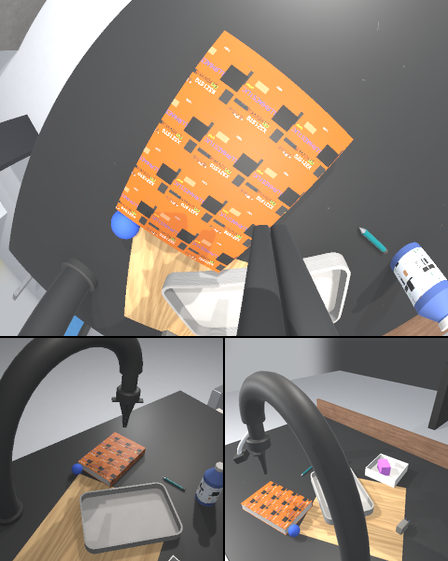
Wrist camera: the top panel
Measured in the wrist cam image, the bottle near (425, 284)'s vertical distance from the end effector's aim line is eighteen centimetres down.
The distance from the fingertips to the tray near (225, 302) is thirty-one centimetres.
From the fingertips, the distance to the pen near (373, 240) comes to twenty-six centimetres.
